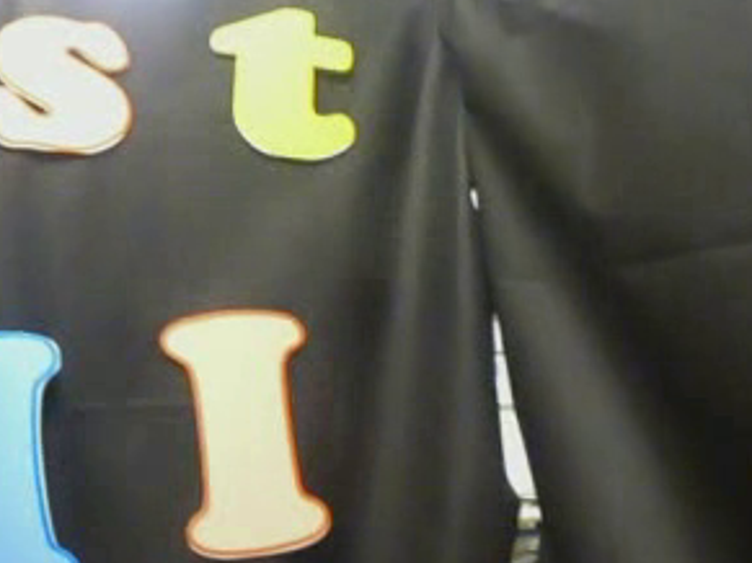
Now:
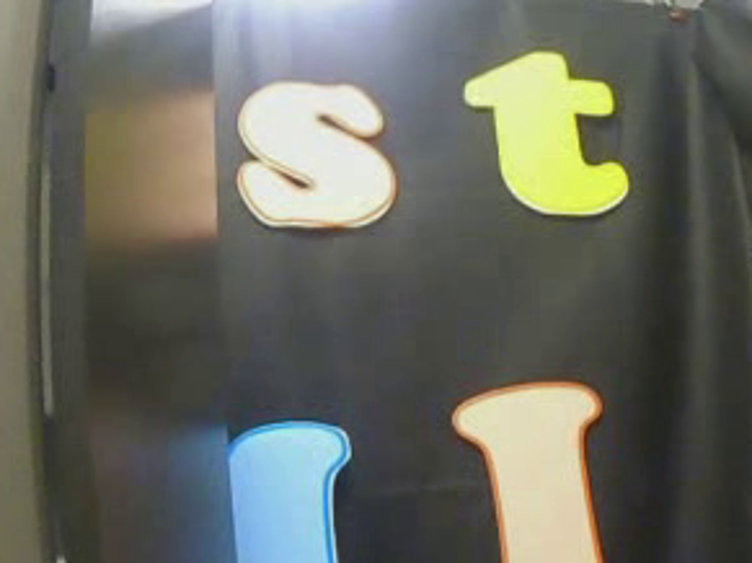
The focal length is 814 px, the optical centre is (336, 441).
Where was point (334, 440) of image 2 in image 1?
[47, 351]
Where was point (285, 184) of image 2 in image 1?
[25, 109]
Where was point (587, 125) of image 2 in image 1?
[324, 78]
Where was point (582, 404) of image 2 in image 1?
[287, 331]
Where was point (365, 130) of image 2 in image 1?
[110, 66]
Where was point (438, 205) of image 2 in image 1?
[169, 140]
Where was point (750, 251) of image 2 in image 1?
[462, 202]
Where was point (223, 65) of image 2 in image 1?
out of view
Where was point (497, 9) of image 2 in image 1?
out of view
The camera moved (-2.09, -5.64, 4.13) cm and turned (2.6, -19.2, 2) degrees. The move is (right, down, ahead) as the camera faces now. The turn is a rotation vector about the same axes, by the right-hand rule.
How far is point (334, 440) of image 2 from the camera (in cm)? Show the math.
Match in image 1: (47, 351)
Lens distortion: too large to triangulate
Estimated depth ≈ 77.0 cm
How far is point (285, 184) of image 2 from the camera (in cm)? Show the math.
Match in image 1: (25, 109)
Lens distortion: too large to triangulate
Estimated depth ≈ 87.9 cm
